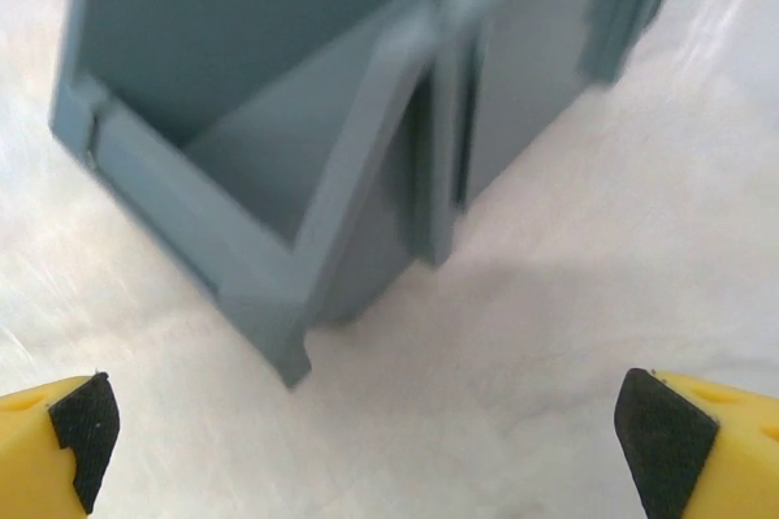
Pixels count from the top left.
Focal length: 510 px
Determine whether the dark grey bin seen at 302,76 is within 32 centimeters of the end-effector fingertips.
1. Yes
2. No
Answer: 1
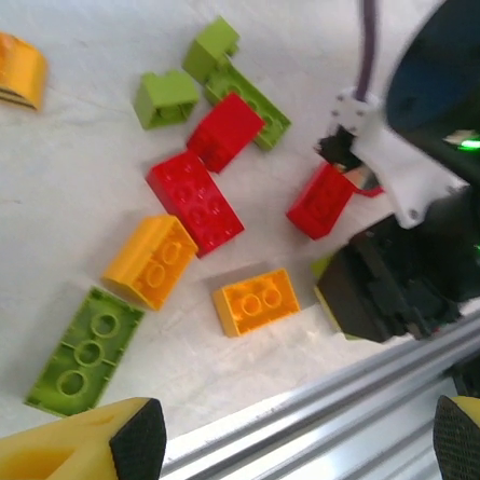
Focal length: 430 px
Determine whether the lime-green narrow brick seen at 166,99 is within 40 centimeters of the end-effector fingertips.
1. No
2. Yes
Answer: 2
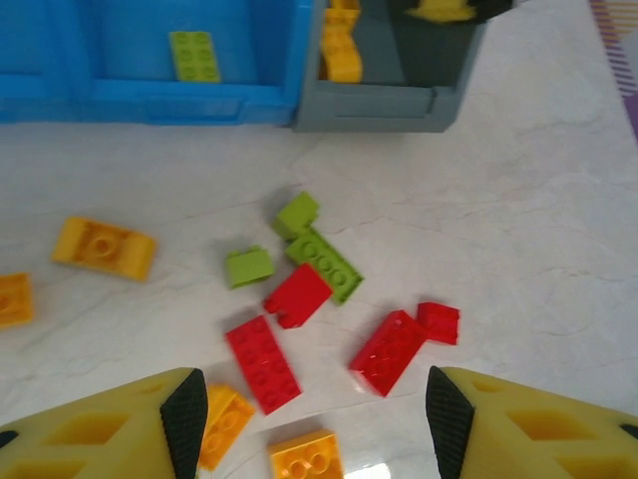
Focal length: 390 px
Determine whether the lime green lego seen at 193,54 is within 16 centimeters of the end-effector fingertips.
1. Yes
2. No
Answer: 2
